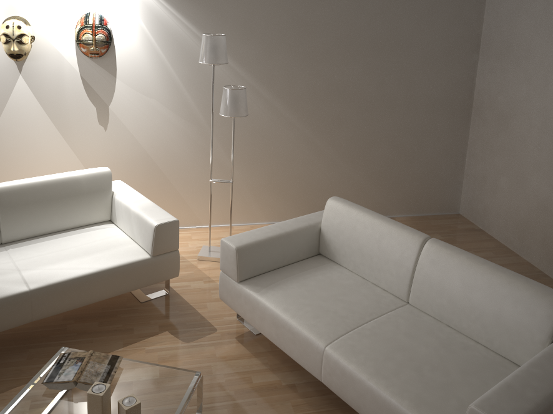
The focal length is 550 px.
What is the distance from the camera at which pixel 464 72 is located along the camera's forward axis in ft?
15.6

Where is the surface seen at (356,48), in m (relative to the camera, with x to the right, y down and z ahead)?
(0.68, -1.32, 4.45)

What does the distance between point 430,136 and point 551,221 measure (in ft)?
4.15

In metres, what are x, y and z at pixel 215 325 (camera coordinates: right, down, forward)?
(-0.37, 0.70, 3.43)

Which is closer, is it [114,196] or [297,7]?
[114,196]

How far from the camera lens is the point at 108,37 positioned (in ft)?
12.9

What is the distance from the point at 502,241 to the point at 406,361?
2.57m

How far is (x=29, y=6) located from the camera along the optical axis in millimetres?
3762

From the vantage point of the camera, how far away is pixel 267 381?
2.99 m

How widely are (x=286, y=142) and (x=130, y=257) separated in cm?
181

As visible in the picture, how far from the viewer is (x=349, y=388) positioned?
2.54 metres

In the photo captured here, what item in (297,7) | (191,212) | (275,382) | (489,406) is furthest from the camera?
(191,212)

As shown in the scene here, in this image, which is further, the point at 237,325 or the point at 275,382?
the point at 237,325

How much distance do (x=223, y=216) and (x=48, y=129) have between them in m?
1.57

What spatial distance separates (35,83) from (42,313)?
1.82 m

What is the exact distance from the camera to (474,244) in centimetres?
466

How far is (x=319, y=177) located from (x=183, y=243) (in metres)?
1.30

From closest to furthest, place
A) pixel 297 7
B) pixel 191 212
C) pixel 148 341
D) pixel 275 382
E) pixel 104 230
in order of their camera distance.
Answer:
pixel 275 382 < pixel 148 341 < pixel 104 230 < pixel 297 7 < pixel 191 212

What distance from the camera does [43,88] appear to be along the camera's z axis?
400cm

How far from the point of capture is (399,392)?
2.38 meters

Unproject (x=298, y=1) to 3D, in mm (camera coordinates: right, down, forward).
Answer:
(179, -1638, 4192)

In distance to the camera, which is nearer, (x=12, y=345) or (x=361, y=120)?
(x=12, y=345)

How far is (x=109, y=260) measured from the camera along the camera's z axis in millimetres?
3276
